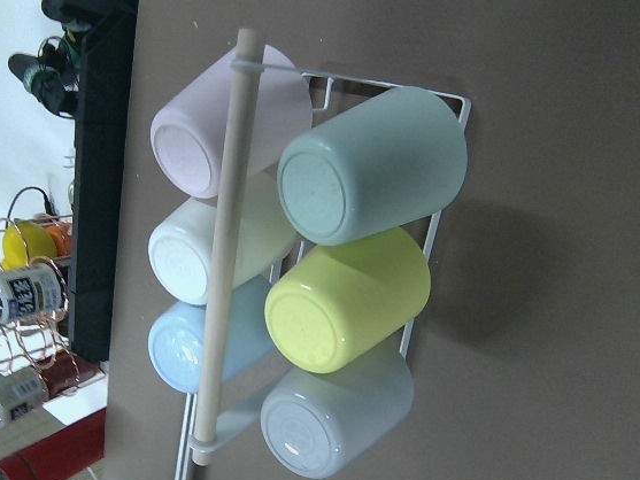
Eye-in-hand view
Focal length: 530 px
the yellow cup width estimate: 0.06 m
